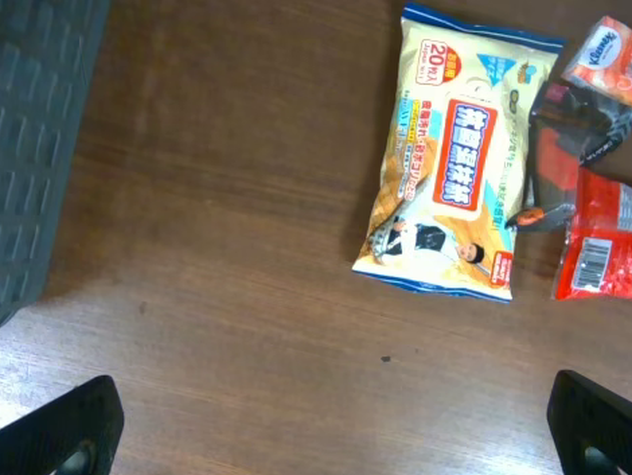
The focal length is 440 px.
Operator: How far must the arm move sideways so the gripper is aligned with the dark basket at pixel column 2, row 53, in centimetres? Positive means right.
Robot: -19.5
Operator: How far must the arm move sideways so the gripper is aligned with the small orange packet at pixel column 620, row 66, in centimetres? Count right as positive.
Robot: +23.3
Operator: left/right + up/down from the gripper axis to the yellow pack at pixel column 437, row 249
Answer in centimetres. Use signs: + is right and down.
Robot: +7.9, +8.6
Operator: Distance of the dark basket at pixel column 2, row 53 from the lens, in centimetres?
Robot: 25.0
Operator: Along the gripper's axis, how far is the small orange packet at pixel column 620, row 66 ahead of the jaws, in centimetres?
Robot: 31.6
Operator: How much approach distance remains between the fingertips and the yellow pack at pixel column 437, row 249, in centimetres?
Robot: 24.1
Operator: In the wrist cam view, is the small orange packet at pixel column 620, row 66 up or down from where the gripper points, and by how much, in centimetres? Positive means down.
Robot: -4.6
